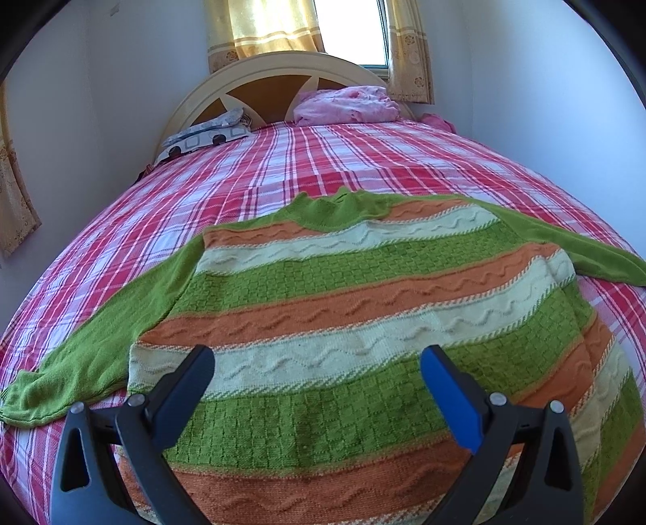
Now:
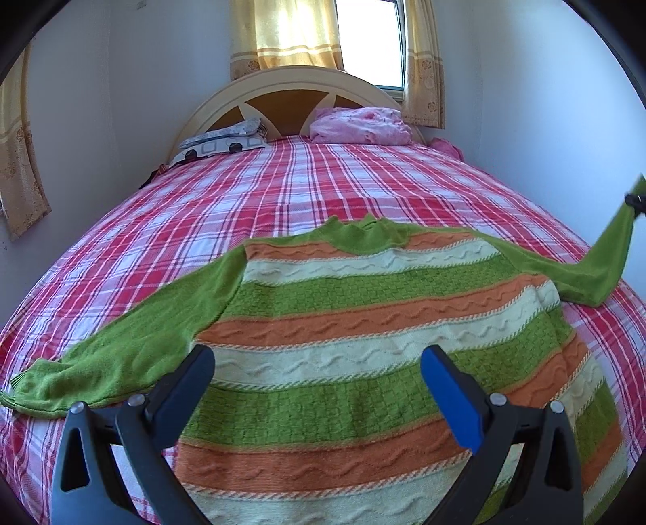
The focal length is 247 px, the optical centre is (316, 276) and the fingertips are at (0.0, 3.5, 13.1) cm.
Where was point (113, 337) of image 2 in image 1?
[78, 342]
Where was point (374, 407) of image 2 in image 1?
[327, 428]
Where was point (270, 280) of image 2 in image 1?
[224, 269]
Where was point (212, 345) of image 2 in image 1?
[153, 347]
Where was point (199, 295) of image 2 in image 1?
[154, 291]
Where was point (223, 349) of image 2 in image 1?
[164, 351]
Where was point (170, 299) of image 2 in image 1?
[128, 298]
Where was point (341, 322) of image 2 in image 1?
[296, 313]
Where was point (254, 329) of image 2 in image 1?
[199, 326]
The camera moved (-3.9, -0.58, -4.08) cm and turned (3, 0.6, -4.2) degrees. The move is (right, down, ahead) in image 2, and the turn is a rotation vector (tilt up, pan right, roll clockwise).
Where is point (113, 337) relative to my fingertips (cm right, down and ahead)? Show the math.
In image 1: (78, 342)
Lens distortion: too large to triangulate
Estimated depth ≈ 19.8 cm
Right of the camera ≈ -22.3 cm
Down from the camera ≈ 6.7 cm
From the fingertips = (right, down, depth) − fingertips = (-22.3, 6.7, 19.8) − (0.0, 3.5, 13.1) = (-22.3, 3.2, 6.7) cm
Is that point where the fingertips would close? no
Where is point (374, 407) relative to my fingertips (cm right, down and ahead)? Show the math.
In image 1: (327, 428)
Lens distortion: too large to triangulate
Estimated depth ≈ 13.9 cm
Right of the camera ≈ 3.7 cm
Down from the camera ≈ 8.4 cm
From the fingertips = (right, down, depth) − fingertips = (3.7, 8.4, 13.9) − (0.0, 3.5, 13.1) = (3.7, 4.9, 0.8) cm
Is that point where the fingertips would close? no
